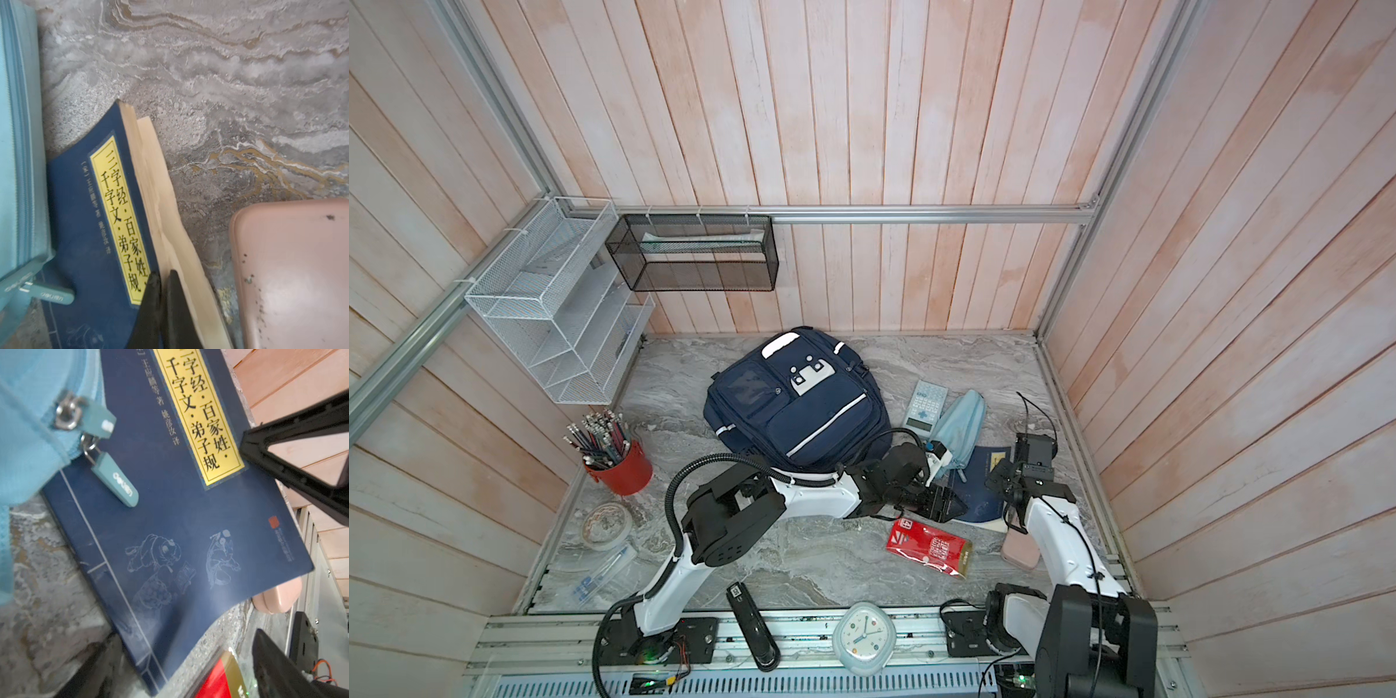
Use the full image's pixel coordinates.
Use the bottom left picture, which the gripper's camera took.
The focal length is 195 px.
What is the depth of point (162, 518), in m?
0.114
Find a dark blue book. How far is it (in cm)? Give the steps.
Location: (168, 530)
Opposite edges: (72, 550), (244, 460)
Size in pixels = sqrt((244 - 72)**2 + (550 - 460)**2) = 194 px
Real size ~ 11.9 cm
Distance from the camera = focal length * real size / size in pixels = 195 * 11.9 / 194 = 12.0 cm
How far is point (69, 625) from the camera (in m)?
0.086
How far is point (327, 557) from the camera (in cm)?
44.6
